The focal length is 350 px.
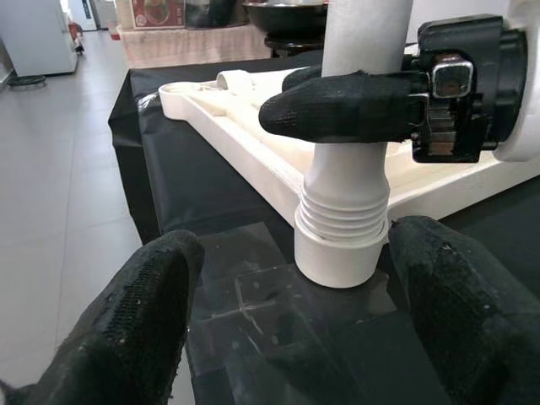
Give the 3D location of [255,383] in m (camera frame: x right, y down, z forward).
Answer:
(-0.008, 0.080, 0.150)

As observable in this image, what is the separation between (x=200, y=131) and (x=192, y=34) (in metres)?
0.801

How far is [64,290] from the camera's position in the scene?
2.947ft

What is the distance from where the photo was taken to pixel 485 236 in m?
0.236

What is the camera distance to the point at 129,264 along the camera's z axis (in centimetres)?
7.8

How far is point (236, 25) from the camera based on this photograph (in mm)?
1091

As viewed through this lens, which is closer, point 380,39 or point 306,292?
point 380,39

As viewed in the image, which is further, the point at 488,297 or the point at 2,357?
the point at 2,357

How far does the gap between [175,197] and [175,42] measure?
0.914m

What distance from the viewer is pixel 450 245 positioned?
0.075 metres

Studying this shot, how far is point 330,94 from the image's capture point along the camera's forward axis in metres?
0.127

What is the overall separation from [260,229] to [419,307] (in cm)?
16.9

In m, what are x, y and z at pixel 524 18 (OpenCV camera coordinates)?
(0.087, -0.064, 0.117)

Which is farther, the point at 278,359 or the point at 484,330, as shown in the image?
the point at 278,359

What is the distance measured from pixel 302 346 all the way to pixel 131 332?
0.394ft

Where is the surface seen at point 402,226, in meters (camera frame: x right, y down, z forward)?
(0.035, 0.006, 0.092)

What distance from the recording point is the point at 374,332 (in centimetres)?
17.1

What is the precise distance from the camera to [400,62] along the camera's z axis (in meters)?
0.138

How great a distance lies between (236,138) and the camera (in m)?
0.299

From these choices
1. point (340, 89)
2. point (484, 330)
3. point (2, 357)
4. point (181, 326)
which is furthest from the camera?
point (2, 357)

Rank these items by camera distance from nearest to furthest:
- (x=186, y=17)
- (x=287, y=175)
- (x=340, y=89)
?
(x=340, y=89), (x=287, y=175), (x=186, y=17)

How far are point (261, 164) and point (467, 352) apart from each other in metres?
0.213

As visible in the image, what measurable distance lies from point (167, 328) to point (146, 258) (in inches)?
0.64
